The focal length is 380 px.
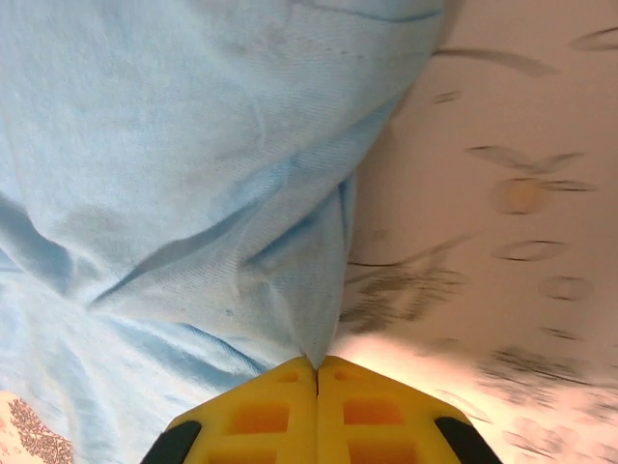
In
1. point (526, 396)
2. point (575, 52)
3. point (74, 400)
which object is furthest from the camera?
point (74, 400)

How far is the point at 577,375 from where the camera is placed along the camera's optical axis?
8.5 centimetres

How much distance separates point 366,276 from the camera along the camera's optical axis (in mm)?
98

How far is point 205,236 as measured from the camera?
108 millimetres

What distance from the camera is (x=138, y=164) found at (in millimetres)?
110

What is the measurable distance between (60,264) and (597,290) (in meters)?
0.170

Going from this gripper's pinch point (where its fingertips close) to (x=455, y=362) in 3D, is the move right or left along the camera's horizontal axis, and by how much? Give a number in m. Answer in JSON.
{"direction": "right", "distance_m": 0.036}

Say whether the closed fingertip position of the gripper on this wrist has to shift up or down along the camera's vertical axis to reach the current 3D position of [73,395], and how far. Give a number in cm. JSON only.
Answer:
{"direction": "down", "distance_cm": 4.4}

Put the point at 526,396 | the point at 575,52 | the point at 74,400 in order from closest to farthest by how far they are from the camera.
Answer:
the point at 575,52 → the point at 526,396 → the point at 74,400

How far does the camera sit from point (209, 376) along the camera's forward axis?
0.128 meters

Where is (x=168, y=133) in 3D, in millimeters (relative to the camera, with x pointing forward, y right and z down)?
(102, -39, -27)

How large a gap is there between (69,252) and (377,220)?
116 millimetres

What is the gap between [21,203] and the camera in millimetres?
143

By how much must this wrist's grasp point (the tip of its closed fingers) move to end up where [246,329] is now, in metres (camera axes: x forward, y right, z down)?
(0.016, -0.020, -0.007)

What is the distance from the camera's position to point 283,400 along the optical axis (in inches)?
2.76

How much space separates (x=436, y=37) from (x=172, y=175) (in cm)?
7.5

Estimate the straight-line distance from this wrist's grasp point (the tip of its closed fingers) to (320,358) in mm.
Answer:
6

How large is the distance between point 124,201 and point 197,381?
0.066 metres

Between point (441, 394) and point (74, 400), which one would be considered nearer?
point (441, 394)

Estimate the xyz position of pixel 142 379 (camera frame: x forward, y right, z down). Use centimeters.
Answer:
(14.9, -6.8, 5.9)

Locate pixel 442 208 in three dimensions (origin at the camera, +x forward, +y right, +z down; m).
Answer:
(0.085, 0.030, -0.005)

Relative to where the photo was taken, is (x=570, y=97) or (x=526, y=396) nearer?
(x=570, y=97)

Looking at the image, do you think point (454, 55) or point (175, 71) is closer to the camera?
point (454, 55)

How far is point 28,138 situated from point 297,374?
0.119 meters

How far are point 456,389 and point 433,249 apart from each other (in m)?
0.039

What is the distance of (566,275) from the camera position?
0.261 ft

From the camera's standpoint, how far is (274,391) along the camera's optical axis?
0.240 feet
